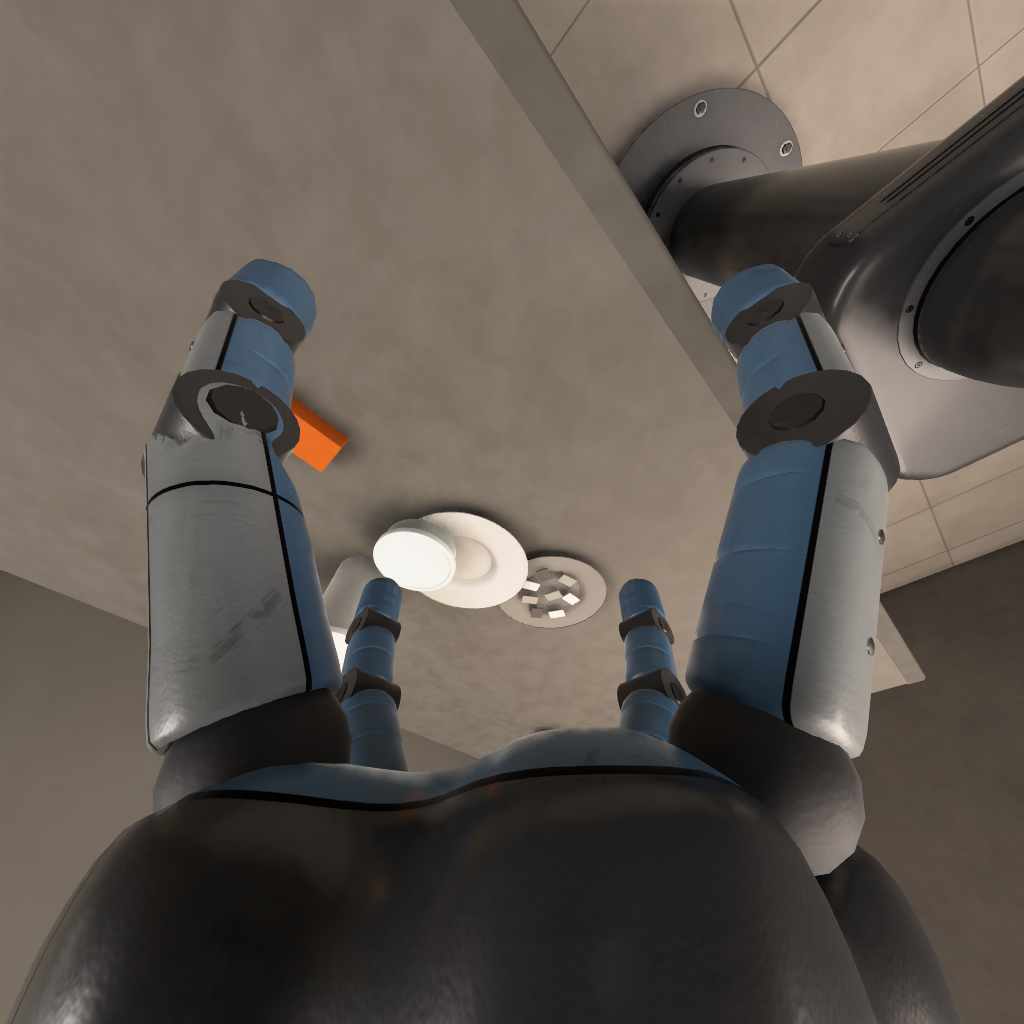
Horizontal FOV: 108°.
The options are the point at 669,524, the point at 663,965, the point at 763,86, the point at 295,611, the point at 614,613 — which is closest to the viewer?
the point at 663,965

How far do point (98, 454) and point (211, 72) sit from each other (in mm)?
455

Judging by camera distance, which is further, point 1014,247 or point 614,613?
point 614,613

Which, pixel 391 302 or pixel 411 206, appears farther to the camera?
pixel 391 302

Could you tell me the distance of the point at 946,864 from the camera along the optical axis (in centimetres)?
123.0

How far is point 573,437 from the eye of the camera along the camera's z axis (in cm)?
44.5

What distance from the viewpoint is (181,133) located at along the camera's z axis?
0.294m

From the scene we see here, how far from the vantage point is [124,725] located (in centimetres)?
102.4

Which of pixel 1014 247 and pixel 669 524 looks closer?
pixel 1014 247

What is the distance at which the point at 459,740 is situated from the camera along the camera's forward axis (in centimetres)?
101.9

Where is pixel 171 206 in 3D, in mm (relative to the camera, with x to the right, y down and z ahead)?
(-296, -266, 322)

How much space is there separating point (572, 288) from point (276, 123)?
0.868ft

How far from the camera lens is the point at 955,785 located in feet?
4.289

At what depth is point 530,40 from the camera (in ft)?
0.849

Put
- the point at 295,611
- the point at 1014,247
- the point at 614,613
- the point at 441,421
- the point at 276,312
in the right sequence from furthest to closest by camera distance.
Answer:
the point at 614,613
the point at 441,421
the point at 1014,247
the point at 276,312
the point at 295,611

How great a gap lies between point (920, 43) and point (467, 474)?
1295mm

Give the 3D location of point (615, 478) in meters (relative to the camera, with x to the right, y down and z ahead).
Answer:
(0.134, -0.043, 0.478)

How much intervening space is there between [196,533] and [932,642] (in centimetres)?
240.9

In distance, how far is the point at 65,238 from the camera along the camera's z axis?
33.9 cm

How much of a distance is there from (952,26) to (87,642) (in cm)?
250.6

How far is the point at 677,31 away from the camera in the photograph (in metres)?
0.753

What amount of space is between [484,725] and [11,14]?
116.9cm

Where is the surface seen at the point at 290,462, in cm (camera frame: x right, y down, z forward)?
(-28.7, -6.4, 48.0)
